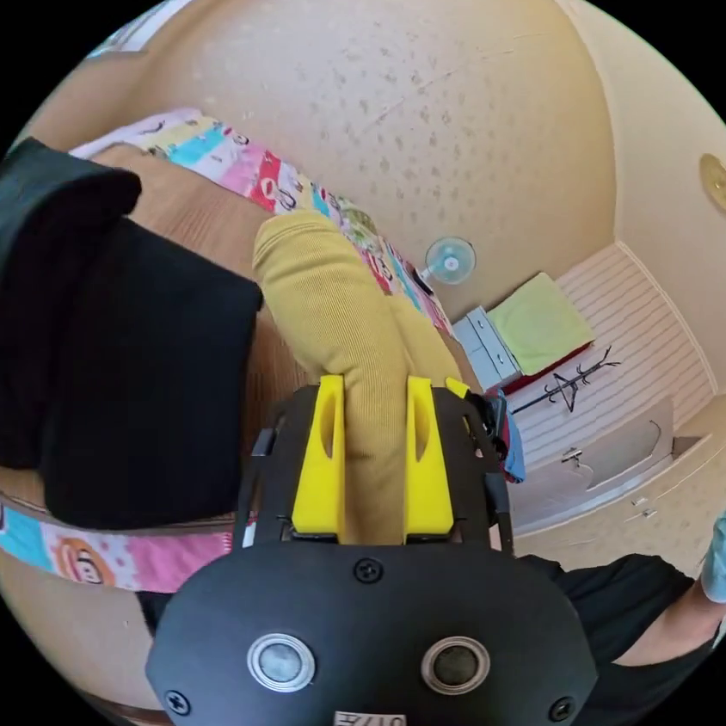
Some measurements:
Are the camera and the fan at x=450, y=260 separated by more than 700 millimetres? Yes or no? yes
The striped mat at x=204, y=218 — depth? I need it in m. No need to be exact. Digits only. 0.42
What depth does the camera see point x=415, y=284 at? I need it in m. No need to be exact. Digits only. 1.55
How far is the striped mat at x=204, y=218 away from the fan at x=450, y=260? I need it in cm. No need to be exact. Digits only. 147
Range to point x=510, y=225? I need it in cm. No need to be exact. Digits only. 155
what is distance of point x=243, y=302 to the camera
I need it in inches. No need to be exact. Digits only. 11
